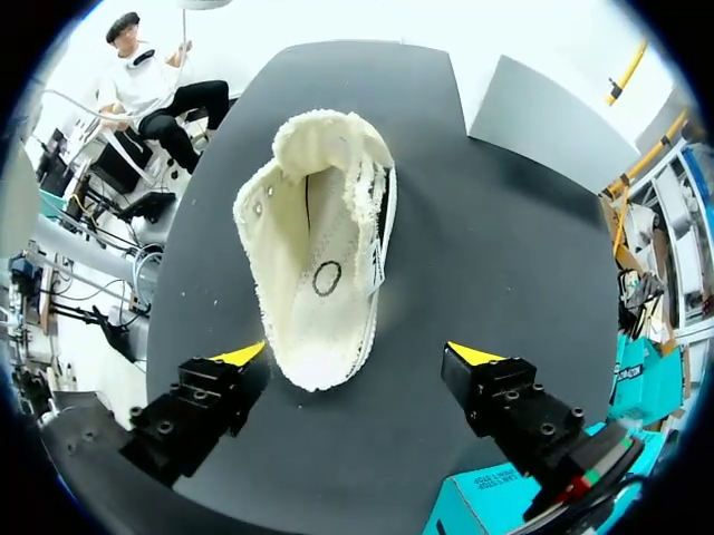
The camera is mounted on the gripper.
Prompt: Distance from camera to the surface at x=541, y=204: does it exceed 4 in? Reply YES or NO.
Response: YES

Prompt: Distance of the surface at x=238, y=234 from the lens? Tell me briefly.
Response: Depth: 9.1 in.

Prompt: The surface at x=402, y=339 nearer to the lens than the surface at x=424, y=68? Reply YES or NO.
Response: YES

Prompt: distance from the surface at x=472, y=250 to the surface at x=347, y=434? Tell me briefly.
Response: 8.5 in or so.

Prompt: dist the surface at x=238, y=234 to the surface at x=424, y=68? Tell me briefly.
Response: approx 17.5 in

